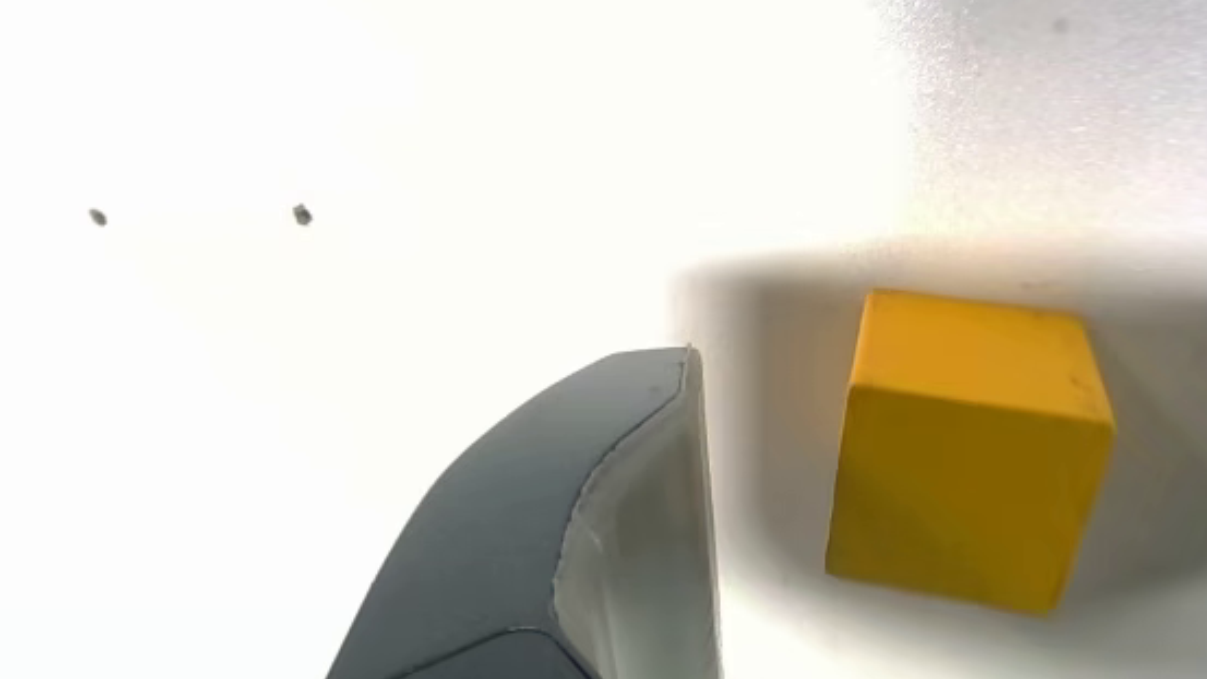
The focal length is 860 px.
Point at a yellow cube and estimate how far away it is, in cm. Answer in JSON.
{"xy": [976, 413], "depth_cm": 13.1}
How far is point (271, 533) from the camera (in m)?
0.248
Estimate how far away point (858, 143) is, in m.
0.151
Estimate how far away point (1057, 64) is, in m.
0.137
